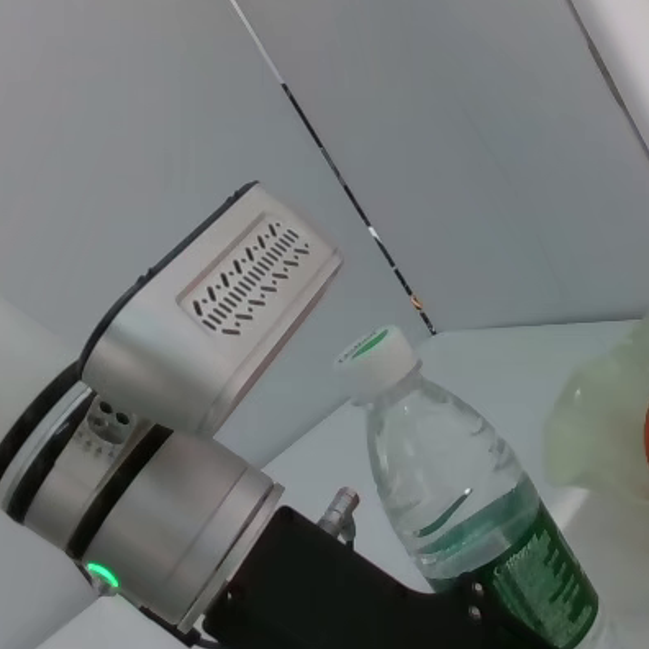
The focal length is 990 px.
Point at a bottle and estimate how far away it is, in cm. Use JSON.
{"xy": [464, 508], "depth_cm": 39.4}
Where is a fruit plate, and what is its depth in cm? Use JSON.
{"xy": [595, 426], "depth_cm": 56.1}
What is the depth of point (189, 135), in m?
0.927
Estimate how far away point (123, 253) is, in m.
0.897
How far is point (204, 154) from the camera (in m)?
0.934
